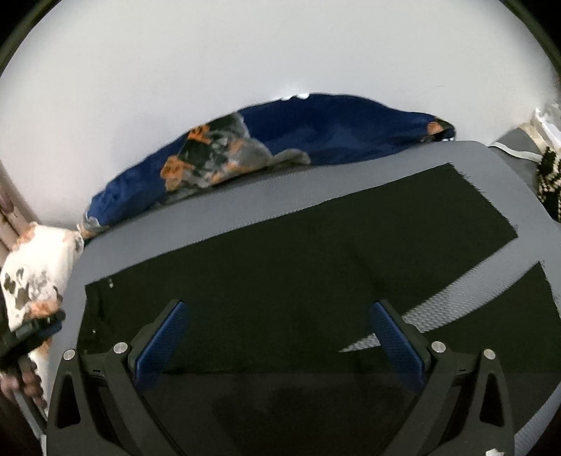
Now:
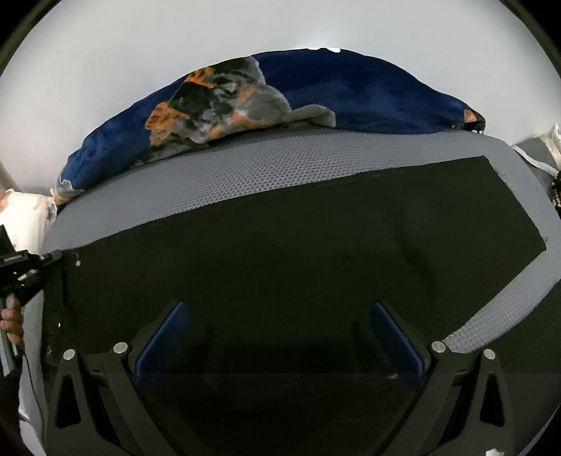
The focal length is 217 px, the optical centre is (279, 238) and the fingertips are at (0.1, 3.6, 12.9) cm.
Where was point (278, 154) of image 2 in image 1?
[265, 192]
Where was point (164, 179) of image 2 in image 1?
[178, 216]
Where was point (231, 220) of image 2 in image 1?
[230, 246]
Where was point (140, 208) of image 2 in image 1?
[161, 241]
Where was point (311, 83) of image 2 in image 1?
[284, 131]
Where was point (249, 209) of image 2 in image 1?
[245, 237]
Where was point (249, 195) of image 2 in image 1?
[244, 227]
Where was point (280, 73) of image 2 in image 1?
[260, 127]
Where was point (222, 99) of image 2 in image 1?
[218, 151]
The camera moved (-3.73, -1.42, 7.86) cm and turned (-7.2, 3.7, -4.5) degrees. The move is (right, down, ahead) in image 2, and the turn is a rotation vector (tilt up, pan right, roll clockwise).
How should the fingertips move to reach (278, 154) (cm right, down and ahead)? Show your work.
In image 1: (265, 192)
Lens distortion: small
Without the rotation = (265, 192) rotated by (7.2, -3.7, 4.5) degrees = (255, 161)
Parallax in x = 255 - 278 = -23 px
Pixels from centre = 255 - 279 = -24 px
Depth = (focal length · move right - pixels from centre · move ahead) / parallax = (217 · (-3.73) - (-24) · 7.86) / (-23) = (-809.41 - (-188.64)) / (-23) = -620.77 / (-23) = 27.0 cm
Right of the camera ≈ -0.1 cm
Down from the camera ≈ -10.9 cm
Offset = (right, down, depth) - fingertips = (-0.1, -10.9, 27.0) - (0.1, 3.6, 12.9) = (-0.2, -14.5, 14.1) cm
If I closed now, would that point be between the fingertips? no
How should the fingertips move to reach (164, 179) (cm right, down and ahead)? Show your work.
In image 1: (178, 216)
Lens distortion: too large to triangulate
Estimated depth ≈ 28.3 cm
Right of the camera ≈ -17.1 cm
Down from the camera ≈ -8.8 cm
Offset = (right, down, depth) - fingertips = (-17.1, -8.8, 28.3) - (0.1, 3.6, 12.9) = (-17.2, -12.4, 15.4) cm
If I closed now, would that point be between the fingertips? no
